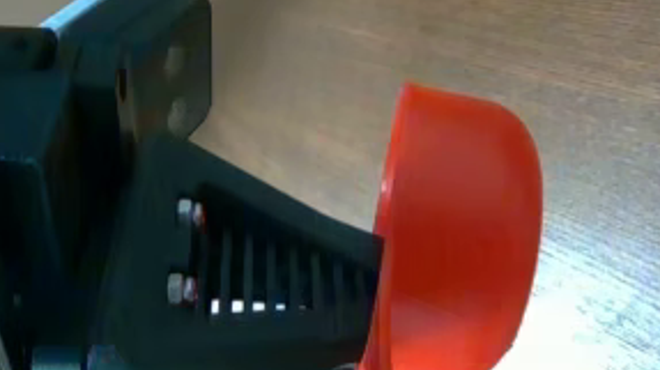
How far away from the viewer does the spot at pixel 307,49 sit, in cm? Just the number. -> 55.2
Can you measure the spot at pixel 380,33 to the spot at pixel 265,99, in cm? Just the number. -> 17.8
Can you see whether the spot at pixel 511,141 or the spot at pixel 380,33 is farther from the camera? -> spot at pixel 380,33
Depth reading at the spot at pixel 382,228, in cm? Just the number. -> 13.6
